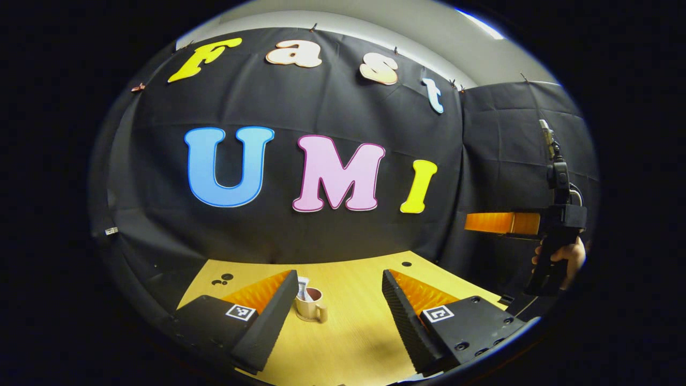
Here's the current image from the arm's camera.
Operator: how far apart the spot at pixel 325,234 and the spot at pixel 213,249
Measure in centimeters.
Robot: 51.2 centimetres
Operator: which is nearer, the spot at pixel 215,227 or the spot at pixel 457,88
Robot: The spot at pixel 215,227
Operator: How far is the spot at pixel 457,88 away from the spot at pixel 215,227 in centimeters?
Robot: 174.5 centimetres
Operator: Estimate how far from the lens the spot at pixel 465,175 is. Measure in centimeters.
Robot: 86.1 centimetres
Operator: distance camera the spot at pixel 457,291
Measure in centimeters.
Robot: 44.9 centimetres
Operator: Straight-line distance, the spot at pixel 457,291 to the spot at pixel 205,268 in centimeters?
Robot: 102.9 centimetres
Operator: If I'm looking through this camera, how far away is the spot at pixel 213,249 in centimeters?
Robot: 55.2 centimetres
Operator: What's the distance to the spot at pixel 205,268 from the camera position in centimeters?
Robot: 49.5 centimetres
